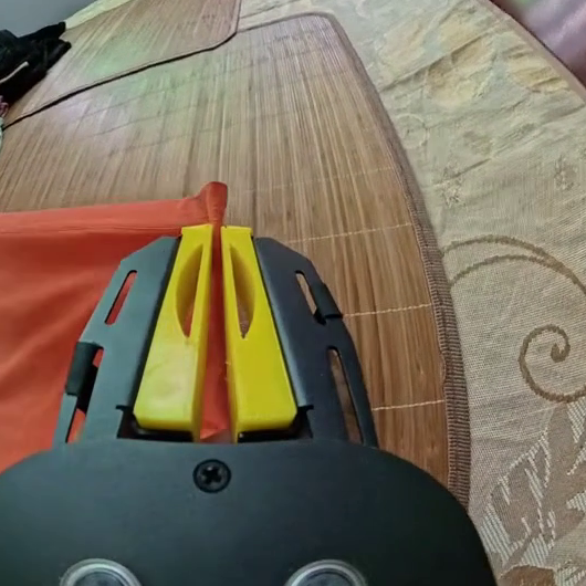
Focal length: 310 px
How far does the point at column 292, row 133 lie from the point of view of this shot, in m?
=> Depth: 0.323 m.
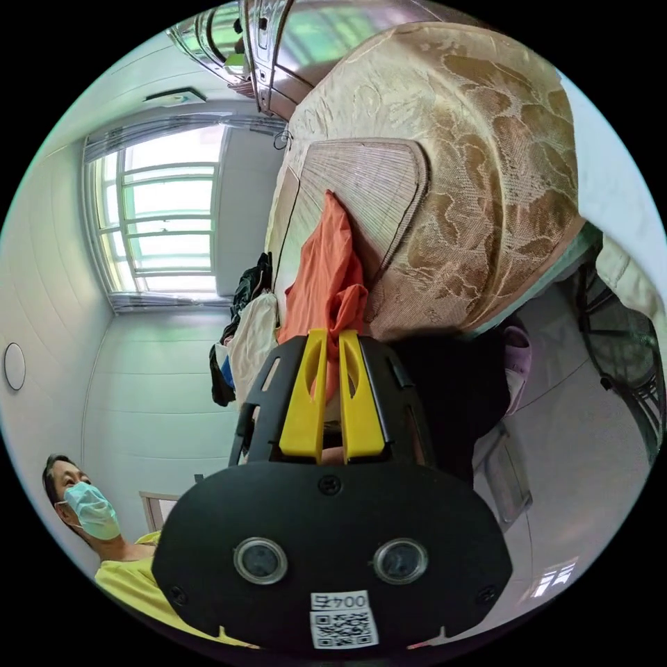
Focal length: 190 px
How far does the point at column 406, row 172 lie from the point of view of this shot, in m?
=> Depth: 0.170 m.
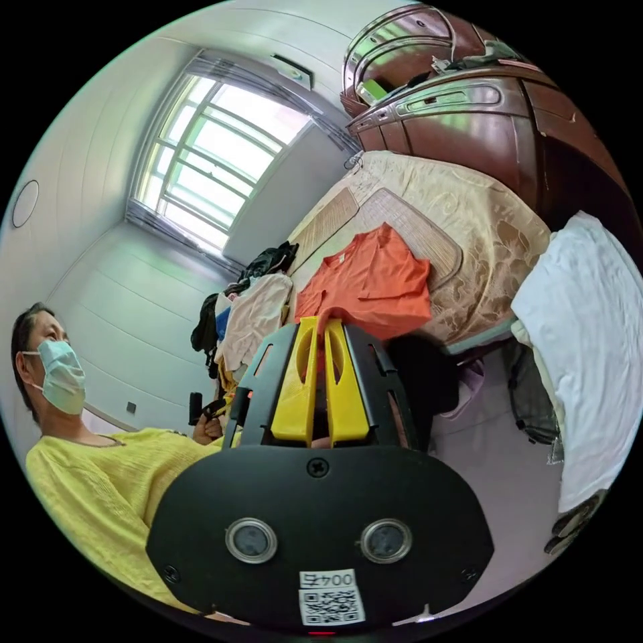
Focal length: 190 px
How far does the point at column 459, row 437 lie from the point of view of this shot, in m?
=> Depth: 0.609 m.
